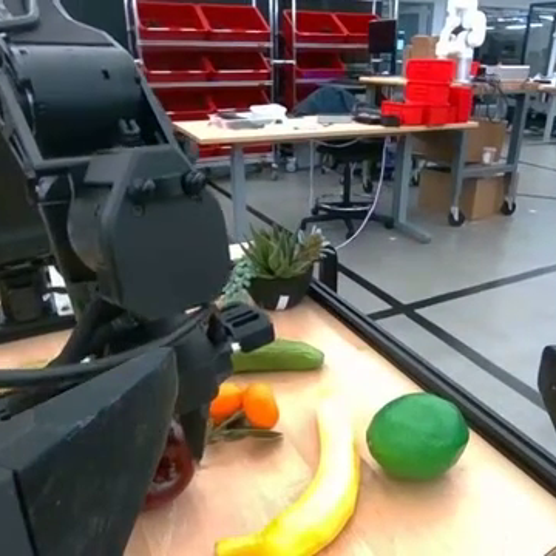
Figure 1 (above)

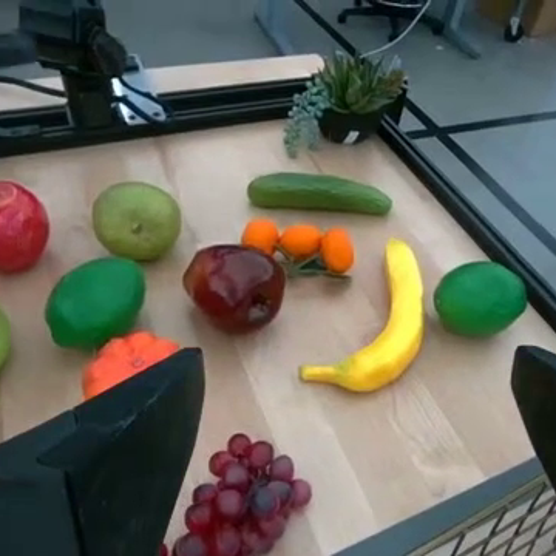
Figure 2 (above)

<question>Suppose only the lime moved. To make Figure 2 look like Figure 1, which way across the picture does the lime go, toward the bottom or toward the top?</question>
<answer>Toward the bottom</answer>
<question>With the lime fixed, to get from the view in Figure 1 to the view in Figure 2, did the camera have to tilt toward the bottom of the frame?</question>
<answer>Yes</answer>
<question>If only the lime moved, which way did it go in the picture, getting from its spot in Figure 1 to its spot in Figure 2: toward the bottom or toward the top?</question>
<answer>Toward the top</answer>
